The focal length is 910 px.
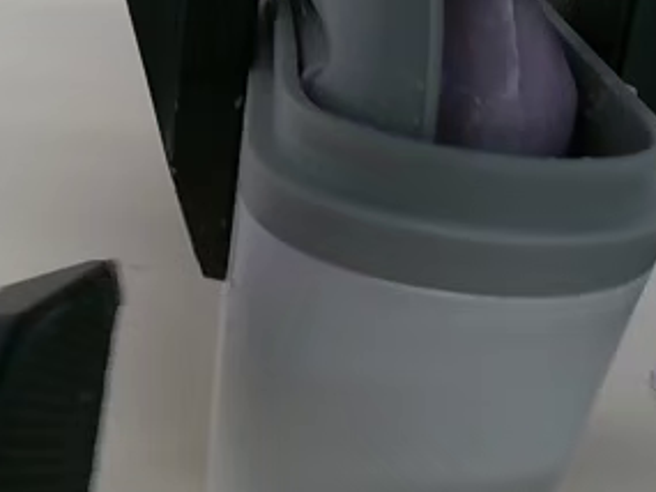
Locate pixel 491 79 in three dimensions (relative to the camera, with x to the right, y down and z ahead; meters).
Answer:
(0.017, -0.018, 0.095)

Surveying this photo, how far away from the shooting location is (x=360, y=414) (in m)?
0.094

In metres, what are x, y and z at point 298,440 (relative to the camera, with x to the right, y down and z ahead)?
(-0.003, 0.021, 0.098)

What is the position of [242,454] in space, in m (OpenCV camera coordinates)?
(-0.010, 0.024, 0.105)

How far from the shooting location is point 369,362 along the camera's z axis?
0.091 m

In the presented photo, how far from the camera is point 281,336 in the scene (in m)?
0.095

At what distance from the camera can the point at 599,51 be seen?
0.121 metres

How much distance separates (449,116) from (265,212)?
0.021m

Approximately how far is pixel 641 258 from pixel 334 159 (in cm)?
3.4

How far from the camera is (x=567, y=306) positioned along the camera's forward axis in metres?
0.090

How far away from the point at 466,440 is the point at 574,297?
1.9cm

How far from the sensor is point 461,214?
0.274 ft

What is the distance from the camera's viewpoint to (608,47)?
11.9cm

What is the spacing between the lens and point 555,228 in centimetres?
8.6

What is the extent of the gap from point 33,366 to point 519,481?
0.183 ft

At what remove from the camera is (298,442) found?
98mm
